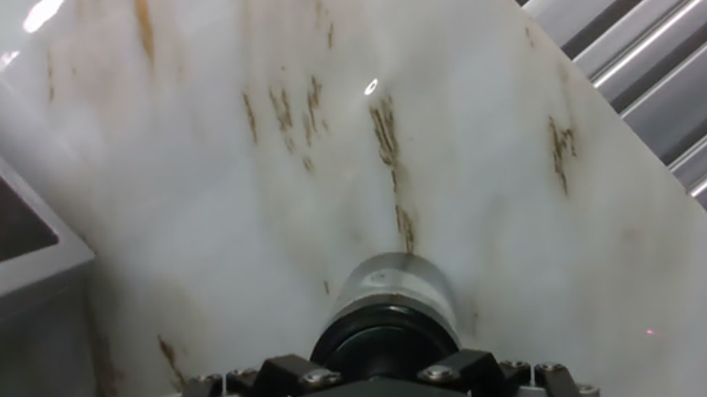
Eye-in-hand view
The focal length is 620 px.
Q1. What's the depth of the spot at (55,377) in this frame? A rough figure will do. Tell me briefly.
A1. The depth is 39 cm.

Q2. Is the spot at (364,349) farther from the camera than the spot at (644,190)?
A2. no

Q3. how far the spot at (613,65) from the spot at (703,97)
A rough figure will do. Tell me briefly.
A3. Approximately 5 cm.

